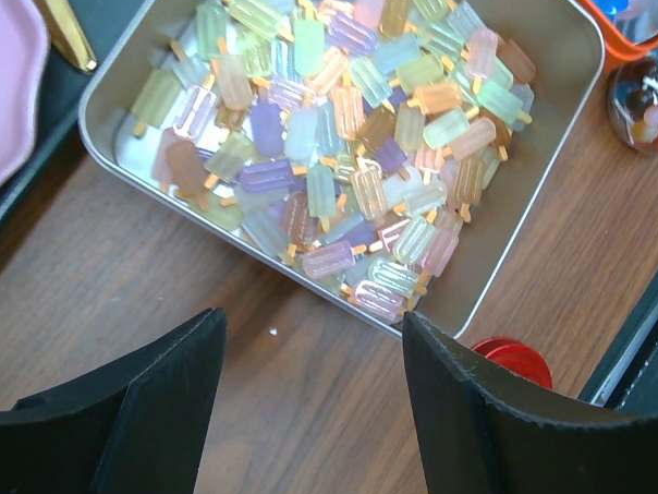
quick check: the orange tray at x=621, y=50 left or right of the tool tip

Right.

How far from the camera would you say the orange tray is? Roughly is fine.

0.22 metres.

